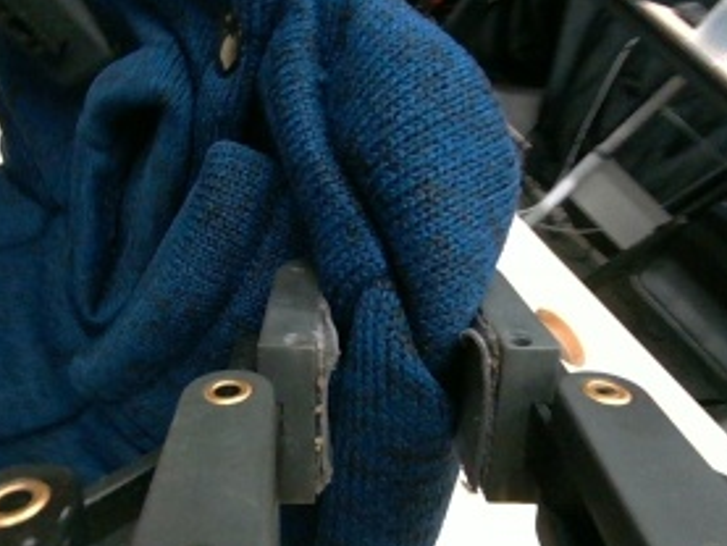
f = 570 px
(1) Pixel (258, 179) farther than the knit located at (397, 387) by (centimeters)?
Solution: 3.7 centimetres
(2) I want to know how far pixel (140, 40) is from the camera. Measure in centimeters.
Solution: 12.8 centimetres
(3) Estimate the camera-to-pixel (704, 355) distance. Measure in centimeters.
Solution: 111.8 centimetres
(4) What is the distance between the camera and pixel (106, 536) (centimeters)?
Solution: 6.3 centimetres
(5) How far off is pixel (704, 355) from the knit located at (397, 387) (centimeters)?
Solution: 122.6 centimetres
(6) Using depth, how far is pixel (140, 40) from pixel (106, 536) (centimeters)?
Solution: 10.8 centimetres
